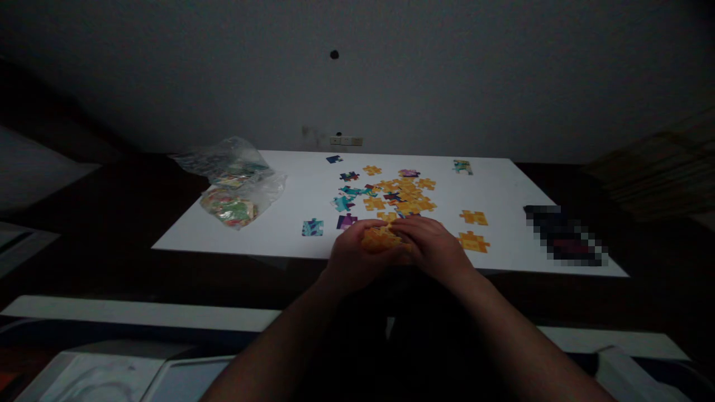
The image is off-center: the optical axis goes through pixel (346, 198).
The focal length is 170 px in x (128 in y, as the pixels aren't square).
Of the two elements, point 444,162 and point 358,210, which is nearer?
point 358,210

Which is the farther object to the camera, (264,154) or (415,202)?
(264,154)

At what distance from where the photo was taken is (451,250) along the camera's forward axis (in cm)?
26.6

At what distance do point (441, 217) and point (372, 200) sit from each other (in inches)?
6.50

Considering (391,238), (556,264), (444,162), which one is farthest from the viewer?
(444,162)

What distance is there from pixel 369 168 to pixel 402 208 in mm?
200

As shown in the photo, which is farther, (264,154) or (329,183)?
(264,154)

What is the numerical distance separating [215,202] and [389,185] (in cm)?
41.7

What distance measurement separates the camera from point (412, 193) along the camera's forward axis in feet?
1.44

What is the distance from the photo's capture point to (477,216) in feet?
1.30

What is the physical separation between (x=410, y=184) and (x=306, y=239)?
32.6 cm

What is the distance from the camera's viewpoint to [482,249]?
1.118ft

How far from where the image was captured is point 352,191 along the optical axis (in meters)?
0.45

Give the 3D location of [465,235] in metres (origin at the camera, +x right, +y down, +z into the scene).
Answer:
(0.250, 0.103, 0.362)

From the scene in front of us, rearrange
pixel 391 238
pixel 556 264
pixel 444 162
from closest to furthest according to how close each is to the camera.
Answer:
pixel 391 238 → pixel 556 264 → pixel 444 162

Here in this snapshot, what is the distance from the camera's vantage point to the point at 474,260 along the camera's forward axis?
31.9cm

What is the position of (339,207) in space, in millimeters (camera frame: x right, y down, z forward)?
(-17, 29, 416)

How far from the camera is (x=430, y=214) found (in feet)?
1.32

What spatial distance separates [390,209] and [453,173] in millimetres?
268

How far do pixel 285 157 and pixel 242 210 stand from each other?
296 millimetres

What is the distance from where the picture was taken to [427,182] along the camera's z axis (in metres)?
0.48

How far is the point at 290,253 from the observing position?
340mm

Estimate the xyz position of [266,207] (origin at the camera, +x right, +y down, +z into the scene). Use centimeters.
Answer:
(-19.3, 2.7, 41.7)
